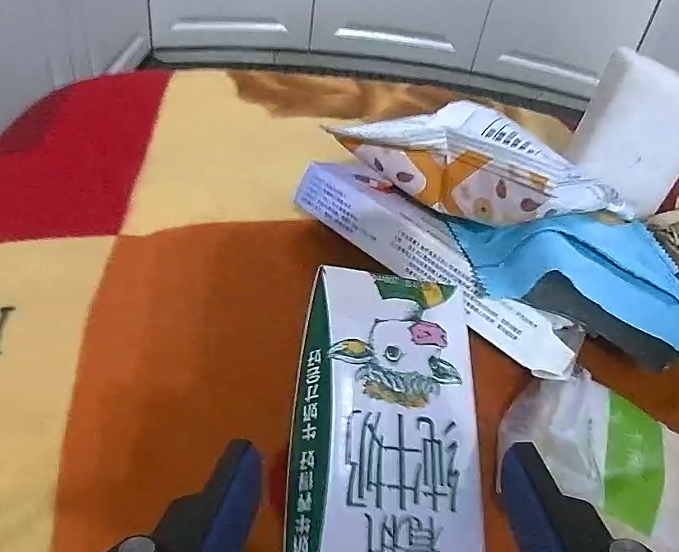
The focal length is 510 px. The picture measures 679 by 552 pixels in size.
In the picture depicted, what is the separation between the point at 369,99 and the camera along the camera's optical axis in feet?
0.96

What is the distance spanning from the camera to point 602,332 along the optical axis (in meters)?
0.16

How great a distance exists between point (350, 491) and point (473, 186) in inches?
4.09

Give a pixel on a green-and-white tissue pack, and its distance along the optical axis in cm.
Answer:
(619, 478), 13.4 cm

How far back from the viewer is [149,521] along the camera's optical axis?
0.14 meters

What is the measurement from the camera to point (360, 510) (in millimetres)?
107

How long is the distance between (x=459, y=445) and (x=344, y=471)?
0.03m

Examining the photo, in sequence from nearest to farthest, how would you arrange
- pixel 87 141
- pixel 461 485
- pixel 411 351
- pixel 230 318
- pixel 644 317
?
pixel 461 485, pixel 411 351, pixel 644 317, pixel 230 318, pixel 87 141

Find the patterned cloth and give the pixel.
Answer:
(75, 319)

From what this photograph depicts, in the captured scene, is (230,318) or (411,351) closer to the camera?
(411,351)

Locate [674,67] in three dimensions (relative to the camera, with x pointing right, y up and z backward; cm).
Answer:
(85.2, 57.7, -103.6)

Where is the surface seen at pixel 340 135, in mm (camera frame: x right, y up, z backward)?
(0, 52, -182)

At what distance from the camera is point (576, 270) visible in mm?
153

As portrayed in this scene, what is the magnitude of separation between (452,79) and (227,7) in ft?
2.18

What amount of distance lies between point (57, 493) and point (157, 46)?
4.708 feet

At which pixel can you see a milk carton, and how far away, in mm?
[388, 494], 110 mm

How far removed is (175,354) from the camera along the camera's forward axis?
17.5 cm

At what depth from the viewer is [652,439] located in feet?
0.47

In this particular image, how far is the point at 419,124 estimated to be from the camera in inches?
6.71

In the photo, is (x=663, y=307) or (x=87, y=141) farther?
(x=87, y=141)
